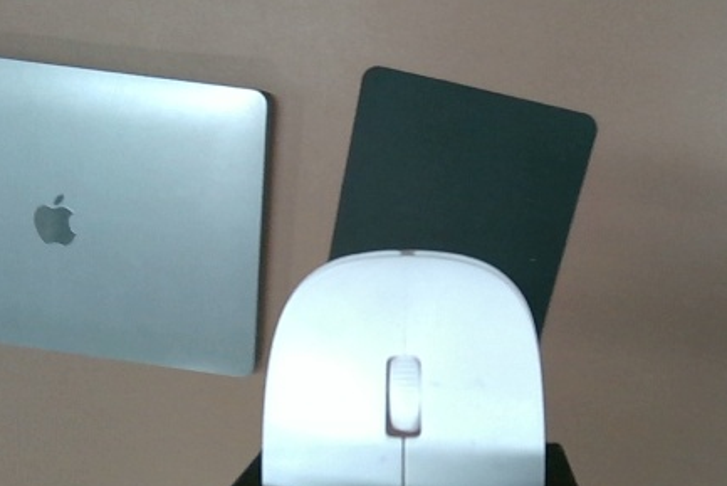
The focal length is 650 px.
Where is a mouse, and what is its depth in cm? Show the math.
Location: (405, 417)
Opposite edges: (262, 447), (544, 447)
Apparent size = 544 − 262 = 282 px
Physical size ≈ 5.7 cm
Depth = focal length × physical size ÷ apparent size = 650 × 5.7 ÷ 282 = 13.1 cm
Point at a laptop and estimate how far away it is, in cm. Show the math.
Location: (78, 232)
Opposite edges: (64, 349), (99, 71)
Apparent size = √((99 − 64)² + (349 − 71)²) = 280 px
Physical size ≈ 21.2 cm
Depth = focal length × physical size ÷ apparent size = 650 × 21.2 ÷ 280 = 49.2 cm
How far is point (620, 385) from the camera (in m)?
0.490
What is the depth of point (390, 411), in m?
0.128
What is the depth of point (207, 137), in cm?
44.8
